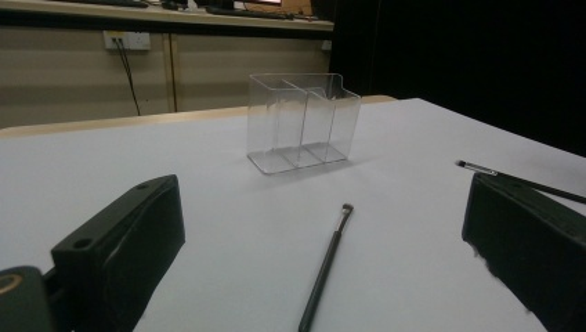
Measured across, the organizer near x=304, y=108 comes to 0.13 meters.
